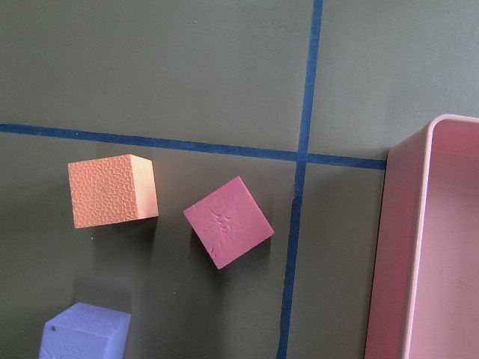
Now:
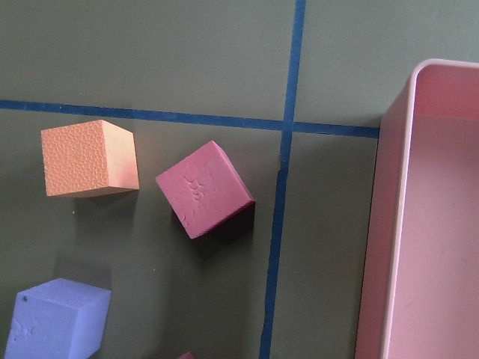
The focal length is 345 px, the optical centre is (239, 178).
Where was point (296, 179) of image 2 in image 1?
[309, 207]
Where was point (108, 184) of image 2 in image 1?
[137, 217]
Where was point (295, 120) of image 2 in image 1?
[308, 151]
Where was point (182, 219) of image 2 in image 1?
[210, 250]
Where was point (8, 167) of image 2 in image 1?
[23, 192]
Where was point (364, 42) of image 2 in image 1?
[373, 80]
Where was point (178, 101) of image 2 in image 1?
[197, 131]
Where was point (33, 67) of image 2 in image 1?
[48, 92]
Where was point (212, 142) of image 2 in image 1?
[238, 178]
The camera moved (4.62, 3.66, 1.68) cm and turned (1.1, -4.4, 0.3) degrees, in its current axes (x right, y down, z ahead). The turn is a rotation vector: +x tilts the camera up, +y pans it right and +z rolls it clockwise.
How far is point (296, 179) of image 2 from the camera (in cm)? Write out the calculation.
Match in image 1: (309, 207)
Lens distortion: small
Corrected for the turn = (309, 207) rotated by (-1.1, 4.4, -0.3) degrees = (337, 214)
Parallax in x = 337 − 296 = 41 px
Pixels from centre = 337 − 239 = 98 px
Depth = (focal length × move right − pixels from centre × move ahead) / parallax = (345 × 4.62 − 98 × 1.68) / 41 = (1593.9 − 164.64) / 41 = 1429.26 / 41 = 34.9 cm
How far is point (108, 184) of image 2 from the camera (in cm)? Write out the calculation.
Match in image 1: (137, 217)
Lens distortion: small
Corrected for the turn = (137, 217) rotated by (-1.1, 4.4, -0.3) degrees = (165, 223)
Parallax in x = 165 − 108 = 57 px
Pixels from centre = 165 − 239 = -74 px
Depth = (focal length × move right − pixels from centre × move ahead) / parallax = (345 × 4.62 − (-74) × 1.68) / 57 = (1593.9 − (-124.32)) / 57 = 1718.22 / 57 = 30.1 cm
